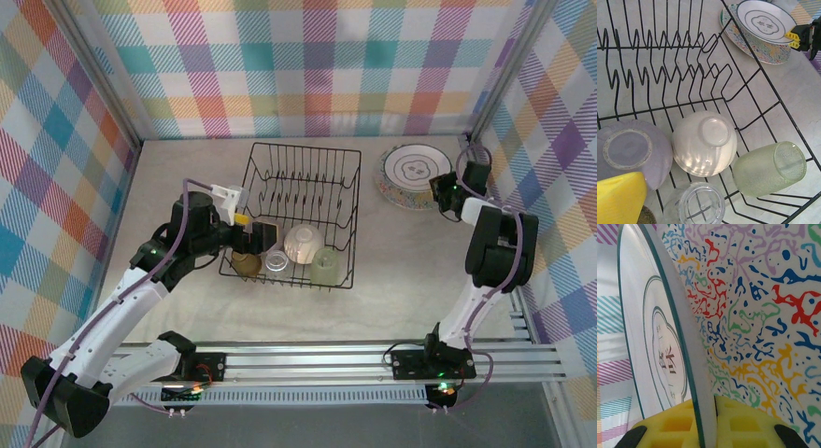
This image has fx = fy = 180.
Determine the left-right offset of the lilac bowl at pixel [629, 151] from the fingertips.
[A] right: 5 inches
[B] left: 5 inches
[B] left: 5 inches
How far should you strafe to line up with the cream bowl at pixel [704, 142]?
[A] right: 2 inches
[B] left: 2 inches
[B] left: 2 inches
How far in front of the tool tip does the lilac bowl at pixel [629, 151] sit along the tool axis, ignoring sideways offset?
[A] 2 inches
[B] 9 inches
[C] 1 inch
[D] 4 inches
[D] 4 inches
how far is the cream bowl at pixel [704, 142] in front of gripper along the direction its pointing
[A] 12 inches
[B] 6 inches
[B] 6 inches
